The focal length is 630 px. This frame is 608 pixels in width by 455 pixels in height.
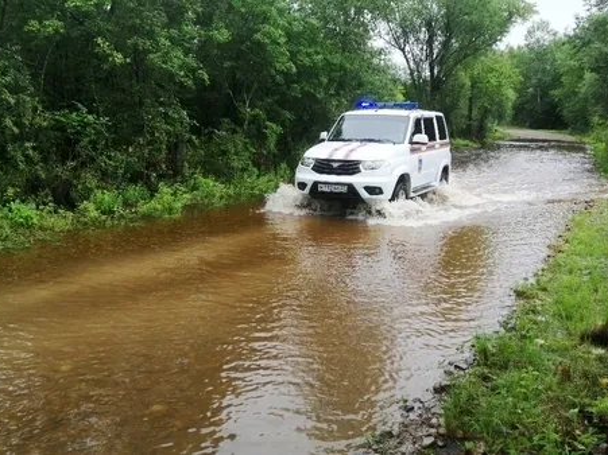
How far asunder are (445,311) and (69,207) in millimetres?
7497

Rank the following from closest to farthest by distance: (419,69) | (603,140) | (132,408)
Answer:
(132,408) < (603,140) < (419,69)

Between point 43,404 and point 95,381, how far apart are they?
1.42 ft

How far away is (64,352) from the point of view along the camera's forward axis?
17.3ft

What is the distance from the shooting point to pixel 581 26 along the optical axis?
80.5ft

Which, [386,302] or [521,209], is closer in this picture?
[386,302]

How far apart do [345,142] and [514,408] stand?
28.9 ft

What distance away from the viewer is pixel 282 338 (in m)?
5.68

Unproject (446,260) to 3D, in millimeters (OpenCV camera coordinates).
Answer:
(1972, 456, 8653)

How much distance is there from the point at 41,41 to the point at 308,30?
7720 mm

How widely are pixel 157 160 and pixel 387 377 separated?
9.47 m

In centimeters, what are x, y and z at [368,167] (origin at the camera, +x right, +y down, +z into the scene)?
(116, -107, 1125)

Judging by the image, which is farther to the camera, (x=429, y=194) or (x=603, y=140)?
(x=603, y=140)

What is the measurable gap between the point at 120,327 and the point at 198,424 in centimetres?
205

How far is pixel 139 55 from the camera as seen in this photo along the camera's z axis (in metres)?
12.3

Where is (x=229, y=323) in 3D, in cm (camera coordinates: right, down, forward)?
(-70, 92, 603)

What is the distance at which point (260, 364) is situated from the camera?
5089mm

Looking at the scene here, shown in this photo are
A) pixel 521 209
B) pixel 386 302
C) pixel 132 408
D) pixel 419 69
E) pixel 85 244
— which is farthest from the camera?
pixel 419 69

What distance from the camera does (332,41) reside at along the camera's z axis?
59.8 feet

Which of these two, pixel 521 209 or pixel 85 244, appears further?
pixel 521 209

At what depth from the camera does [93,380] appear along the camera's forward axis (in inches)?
186

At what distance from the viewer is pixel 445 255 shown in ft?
29.5

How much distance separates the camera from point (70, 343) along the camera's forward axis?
5.45 meters
